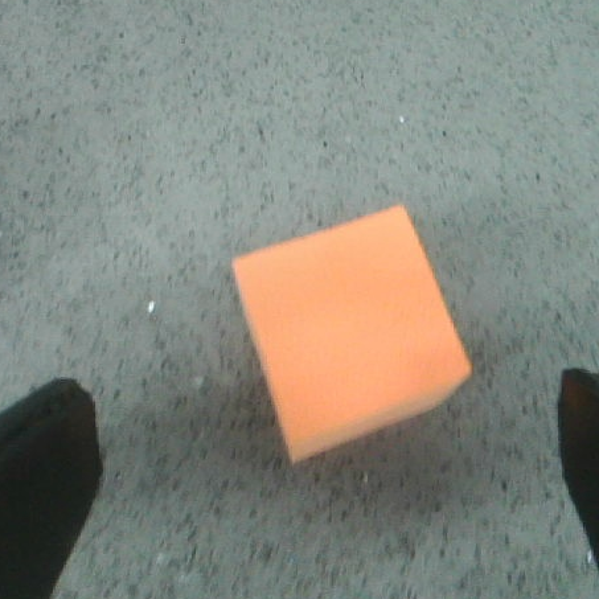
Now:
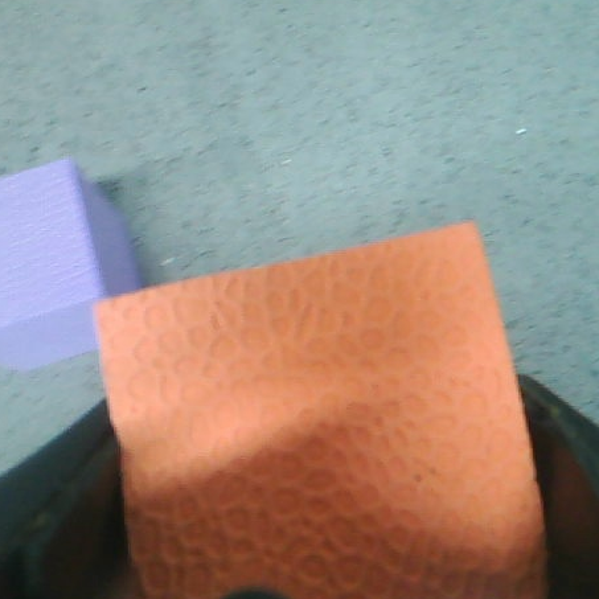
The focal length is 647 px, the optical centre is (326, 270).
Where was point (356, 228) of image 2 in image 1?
[217, 208]
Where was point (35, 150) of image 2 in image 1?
out of view
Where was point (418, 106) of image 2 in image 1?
[297, 86]
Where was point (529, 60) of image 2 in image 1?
[416, 48]
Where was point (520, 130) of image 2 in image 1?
[400, 119]
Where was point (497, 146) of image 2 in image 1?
[376, 133]
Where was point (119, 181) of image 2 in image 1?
out of view
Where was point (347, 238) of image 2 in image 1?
[206, 219]
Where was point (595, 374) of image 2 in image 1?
hidden
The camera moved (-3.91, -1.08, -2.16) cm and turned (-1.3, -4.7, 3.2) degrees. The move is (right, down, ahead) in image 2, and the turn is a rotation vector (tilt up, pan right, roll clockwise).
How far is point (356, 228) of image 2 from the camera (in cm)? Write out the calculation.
Same point in image 1: (217, 208)
Lens distortion: small
With the camera's turn undone = (217, 208) rotated by (1.3, 4.7, -3.2) degrees = (267, 199)
Shift in x = 267 - 356 = -89 px
Pixels from centre = 267 - 326 = -59 px
Depth = (focal length * move right - pixels from centre * move ahead) / shift = (647 * (-3.91) - (-59) * (-2.16)) / (-89) = (-2529.77 - 127.44) / (-89) = -2657.21 / (-89) = 29.9 cm
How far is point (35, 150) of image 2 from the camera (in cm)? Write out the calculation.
Same point in image 1: out of view, so can't triangulate
Depth ~ 32.2 cm
